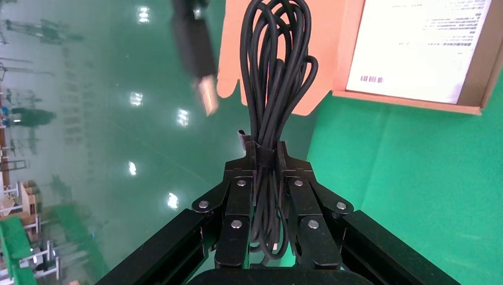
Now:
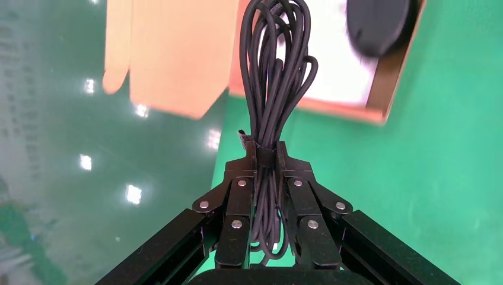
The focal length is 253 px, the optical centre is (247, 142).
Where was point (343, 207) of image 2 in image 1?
on the gripper
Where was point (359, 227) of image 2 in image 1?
on the gripper
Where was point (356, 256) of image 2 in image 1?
on the gripper
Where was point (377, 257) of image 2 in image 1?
on the gripper
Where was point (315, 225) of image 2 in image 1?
on the gripper
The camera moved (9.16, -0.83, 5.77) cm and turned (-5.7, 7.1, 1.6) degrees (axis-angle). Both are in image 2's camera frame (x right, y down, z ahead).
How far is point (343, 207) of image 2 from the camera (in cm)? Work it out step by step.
In image 1: it moves with the camera, so can't triangulate
Depth by eye ≈ 10.5 cm
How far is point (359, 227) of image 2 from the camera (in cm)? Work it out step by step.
In image 1: it moves with the camera, so can't triangulate
Depth by eye ≈ 9.3 cm
